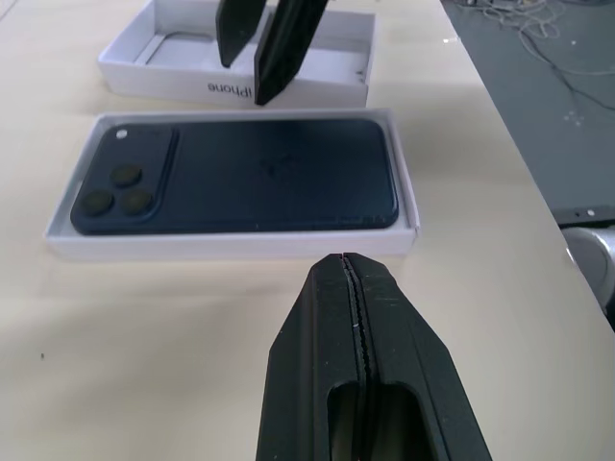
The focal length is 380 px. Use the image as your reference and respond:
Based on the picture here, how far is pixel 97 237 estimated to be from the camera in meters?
0.169

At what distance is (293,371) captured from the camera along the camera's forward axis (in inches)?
2.42

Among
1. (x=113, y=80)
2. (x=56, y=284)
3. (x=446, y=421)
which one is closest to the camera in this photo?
(x=446, y=421)

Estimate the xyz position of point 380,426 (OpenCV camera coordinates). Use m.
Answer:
(0.012, 0.032, 0.062)

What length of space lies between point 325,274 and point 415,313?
20 mm

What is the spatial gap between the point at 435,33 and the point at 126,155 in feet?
0.895

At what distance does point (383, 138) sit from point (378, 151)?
0.035 ft

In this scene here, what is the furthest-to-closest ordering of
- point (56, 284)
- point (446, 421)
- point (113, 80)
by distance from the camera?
point (113, 80), point (56, 284), point (446, 421)

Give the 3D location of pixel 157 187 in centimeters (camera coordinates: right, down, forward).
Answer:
(-7.1, -2.1, 17.7)

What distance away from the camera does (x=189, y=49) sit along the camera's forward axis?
29.2 centimetres

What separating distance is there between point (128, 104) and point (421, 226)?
0.204 m

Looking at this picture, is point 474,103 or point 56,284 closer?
point 56,284

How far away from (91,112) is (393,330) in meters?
0.257

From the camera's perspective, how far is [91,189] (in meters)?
0.178

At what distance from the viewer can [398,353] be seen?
0.203 feet

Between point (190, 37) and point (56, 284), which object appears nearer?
point (56, 284)

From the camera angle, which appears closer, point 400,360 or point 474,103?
point 400,360

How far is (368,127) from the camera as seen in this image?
0.206 meters

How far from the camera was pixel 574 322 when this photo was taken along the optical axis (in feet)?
0.547

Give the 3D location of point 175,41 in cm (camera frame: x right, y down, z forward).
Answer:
(-10.4, -15.0, 29.6)

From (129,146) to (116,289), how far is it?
2.95 inches

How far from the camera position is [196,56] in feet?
0.945

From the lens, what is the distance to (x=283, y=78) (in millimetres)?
206
